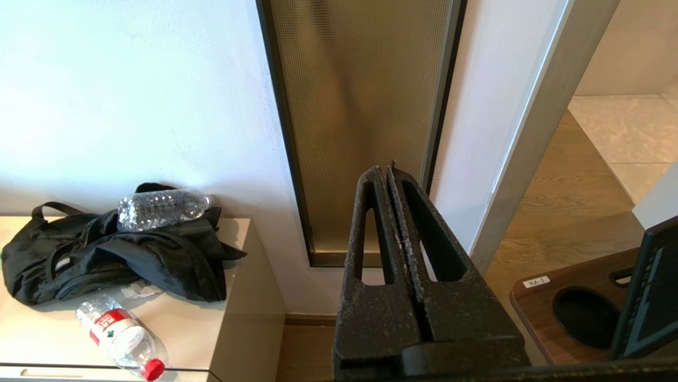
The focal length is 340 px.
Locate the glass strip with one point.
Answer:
[360,105]

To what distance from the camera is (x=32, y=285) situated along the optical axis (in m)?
0.568
